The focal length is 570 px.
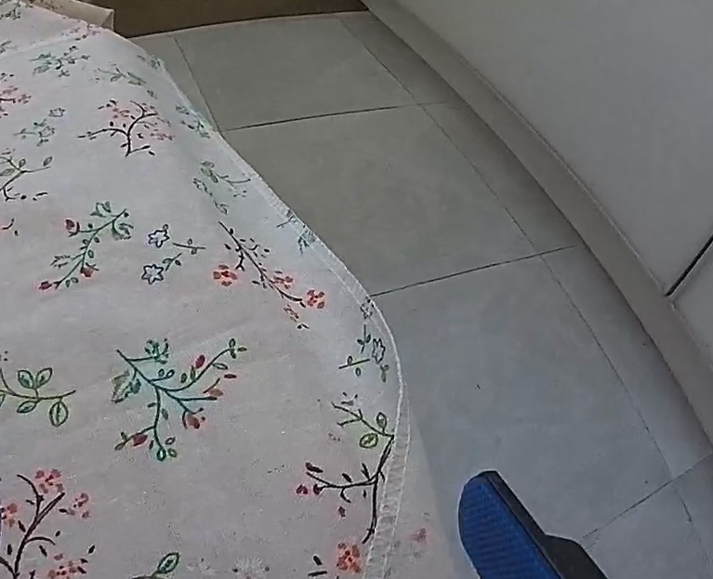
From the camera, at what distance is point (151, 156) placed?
0.266m

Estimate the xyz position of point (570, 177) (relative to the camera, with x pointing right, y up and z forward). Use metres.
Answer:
(0.264, 0.136, 0.656)

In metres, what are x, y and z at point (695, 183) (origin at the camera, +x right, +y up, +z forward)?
(0.321, 0.100, 0.460)

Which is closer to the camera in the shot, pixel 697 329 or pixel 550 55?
pixel 697 329

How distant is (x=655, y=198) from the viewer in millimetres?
512

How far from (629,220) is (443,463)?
12.46 inches

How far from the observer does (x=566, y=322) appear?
59.8 cm

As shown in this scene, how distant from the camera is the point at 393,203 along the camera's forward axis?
0.662 metres

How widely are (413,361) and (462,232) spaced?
0.190 meters

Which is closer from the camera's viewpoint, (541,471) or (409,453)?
(409,453)

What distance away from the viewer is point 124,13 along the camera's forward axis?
888mm

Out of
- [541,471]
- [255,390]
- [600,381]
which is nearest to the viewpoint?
[255,390]

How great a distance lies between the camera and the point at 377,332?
22.2cm

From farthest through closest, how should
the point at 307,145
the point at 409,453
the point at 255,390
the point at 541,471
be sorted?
the point at 307,145 > the point at 541,471 > the point at 255,390 > the point at 409,453

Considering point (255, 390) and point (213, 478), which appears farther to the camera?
point (255, 390)

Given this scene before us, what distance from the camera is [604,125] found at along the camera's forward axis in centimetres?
55.0

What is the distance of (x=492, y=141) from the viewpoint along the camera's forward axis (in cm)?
77.7

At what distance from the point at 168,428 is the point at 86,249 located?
9.3cm

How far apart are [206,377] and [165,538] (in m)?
0.059

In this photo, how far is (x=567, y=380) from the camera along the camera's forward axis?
552mm

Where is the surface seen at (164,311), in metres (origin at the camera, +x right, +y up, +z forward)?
(-0.074, -0.008, 0.211)

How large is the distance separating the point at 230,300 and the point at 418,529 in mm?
113

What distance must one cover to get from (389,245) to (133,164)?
388 millimetres
